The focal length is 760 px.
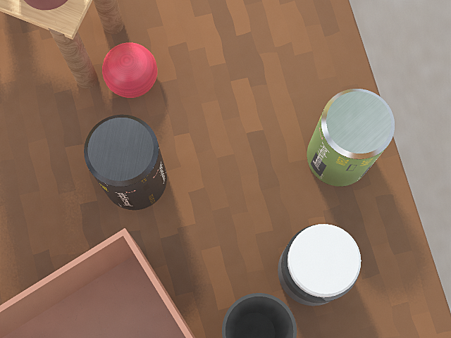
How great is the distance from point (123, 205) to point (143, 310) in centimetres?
10.6

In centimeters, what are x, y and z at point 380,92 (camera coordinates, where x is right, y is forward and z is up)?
(35.2, 172.3, 17.3)

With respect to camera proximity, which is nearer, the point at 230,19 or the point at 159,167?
the point at 159,167

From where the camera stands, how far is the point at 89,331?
748 millimetres

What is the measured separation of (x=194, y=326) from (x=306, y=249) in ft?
0.508

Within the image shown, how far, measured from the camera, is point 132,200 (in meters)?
0.727

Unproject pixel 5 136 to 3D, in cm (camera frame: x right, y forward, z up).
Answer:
(-23.0, 79.7, 3.4)

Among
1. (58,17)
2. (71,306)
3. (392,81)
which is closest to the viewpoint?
(58,17)

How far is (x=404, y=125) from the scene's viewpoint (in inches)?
63.67

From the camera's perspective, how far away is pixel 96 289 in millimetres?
758

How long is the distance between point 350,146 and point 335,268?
0.355ft

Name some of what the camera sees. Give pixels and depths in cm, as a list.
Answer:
- can [349, 136]: 67.3 cm
- ball [130, 70]: 75.8 cm

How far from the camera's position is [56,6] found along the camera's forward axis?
0.675 meters

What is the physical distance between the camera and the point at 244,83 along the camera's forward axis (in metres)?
0.813

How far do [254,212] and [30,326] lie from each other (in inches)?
9.82

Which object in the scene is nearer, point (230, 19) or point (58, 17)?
point (58, 17)

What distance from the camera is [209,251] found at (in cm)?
77.1

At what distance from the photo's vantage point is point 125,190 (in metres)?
0.682
